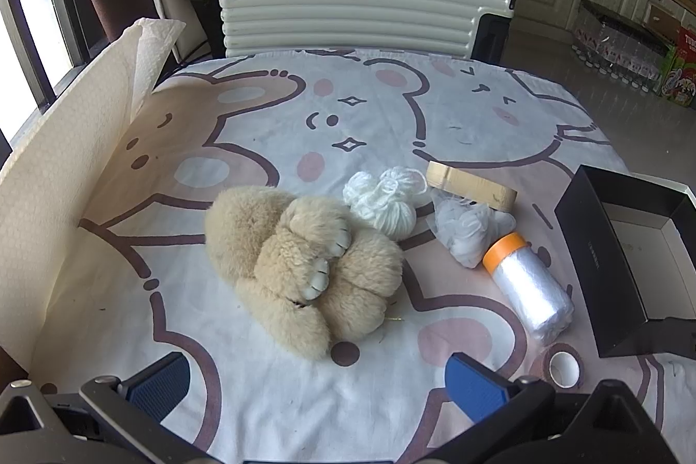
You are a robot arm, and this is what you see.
**I'd like to know which is nearer the camera: the beige plush toy at pixel (x=313, y=275) or the cartoon-print cloth at pixel (x=296, y=122). Format: JSON**
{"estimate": "beige plush toy"}

**Longest visible extent of the beige plush toy at pixel (x=313, y=275) (cm)? Format: JSON**
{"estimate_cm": 14.8}

**Looking at the picture, what's the actual width of the beige plush toy at pixel (x=313, y=275) (cm)? Format: JSON**
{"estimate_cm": 9.9}

